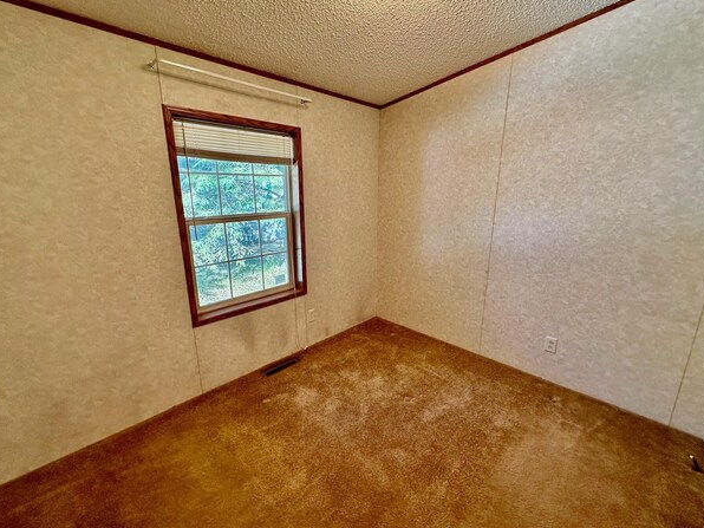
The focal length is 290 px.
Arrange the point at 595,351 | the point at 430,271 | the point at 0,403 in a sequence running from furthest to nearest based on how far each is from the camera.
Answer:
the point at 430,271 > the point at 595,351 > the point at 0,403

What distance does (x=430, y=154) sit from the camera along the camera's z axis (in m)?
2.54

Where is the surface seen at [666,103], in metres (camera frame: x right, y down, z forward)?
(1.63, -0.83, 1.50)

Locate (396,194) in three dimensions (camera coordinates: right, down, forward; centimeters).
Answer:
(44, -70, 288)

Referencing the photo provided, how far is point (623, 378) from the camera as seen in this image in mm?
1800

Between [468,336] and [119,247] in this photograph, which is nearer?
[119,247]

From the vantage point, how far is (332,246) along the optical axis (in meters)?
2.69

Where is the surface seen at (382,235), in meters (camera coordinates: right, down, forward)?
(0.32, -0.31, 3.10)

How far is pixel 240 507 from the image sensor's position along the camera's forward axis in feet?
4.25

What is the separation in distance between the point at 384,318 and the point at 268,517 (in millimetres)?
2192

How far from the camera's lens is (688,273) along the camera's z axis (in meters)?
1.54

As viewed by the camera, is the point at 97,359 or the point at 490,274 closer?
the point at 97,359

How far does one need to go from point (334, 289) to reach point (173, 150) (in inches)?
66.5

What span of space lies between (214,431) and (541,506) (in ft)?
5.67

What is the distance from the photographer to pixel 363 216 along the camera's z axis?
9.59 ft

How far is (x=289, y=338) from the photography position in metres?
2.51

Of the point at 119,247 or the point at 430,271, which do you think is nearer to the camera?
the point at 119,247

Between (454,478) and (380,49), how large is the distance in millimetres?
2474

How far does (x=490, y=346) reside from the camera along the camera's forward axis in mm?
2397

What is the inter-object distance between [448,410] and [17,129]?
8.91 feet

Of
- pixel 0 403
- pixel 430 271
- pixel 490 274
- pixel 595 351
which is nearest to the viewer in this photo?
pixel 0 403

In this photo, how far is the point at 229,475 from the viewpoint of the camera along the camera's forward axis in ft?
4.75

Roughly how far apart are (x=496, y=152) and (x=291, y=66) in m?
1.60
